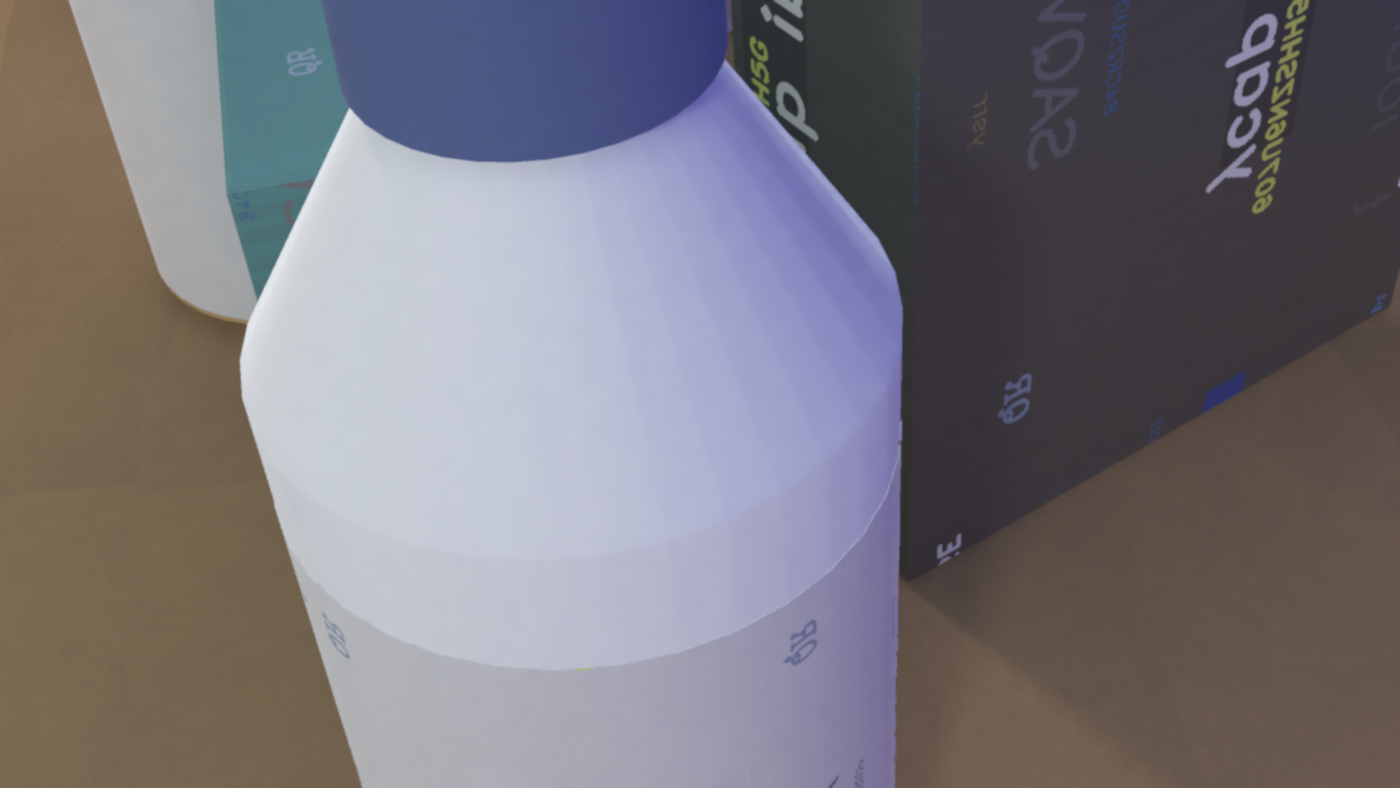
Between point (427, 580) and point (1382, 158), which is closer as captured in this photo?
point (427, 580)

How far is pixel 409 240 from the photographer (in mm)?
135

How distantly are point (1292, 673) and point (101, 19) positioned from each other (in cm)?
19.0

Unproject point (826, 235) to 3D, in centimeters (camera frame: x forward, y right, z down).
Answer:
(14.8, 1.0, -1.3)

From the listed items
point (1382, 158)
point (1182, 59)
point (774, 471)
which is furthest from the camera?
point (1382, 158)

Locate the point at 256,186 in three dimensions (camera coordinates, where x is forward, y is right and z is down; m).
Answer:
(0.185, -0.045, -0.021)

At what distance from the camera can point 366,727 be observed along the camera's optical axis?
16.6 centimetres

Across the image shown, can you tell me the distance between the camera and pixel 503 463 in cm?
13.6

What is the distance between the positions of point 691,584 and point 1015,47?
0.089 metres

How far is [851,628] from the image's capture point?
160mm

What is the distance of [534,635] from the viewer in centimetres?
14.3

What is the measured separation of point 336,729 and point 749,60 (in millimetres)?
102

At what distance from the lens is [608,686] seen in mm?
147

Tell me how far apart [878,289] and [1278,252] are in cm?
12.7

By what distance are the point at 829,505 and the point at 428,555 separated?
3.2 cm

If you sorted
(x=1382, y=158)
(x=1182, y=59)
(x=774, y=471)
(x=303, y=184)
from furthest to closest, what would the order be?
1. (x=1382, y=158)
2. (x=1182, y=59)
3. (x=303, y=184)
4. (x=774, y=471)

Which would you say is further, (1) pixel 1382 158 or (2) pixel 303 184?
(1) pixel 1382 158

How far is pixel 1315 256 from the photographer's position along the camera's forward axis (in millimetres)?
266

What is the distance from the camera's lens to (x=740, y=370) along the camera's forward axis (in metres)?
0.138

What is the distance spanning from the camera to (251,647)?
0.251m

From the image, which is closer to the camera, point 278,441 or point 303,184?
point 278,441

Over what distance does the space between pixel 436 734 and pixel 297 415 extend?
0.032m

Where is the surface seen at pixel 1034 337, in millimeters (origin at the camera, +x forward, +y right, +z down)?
(236, 43, -7)
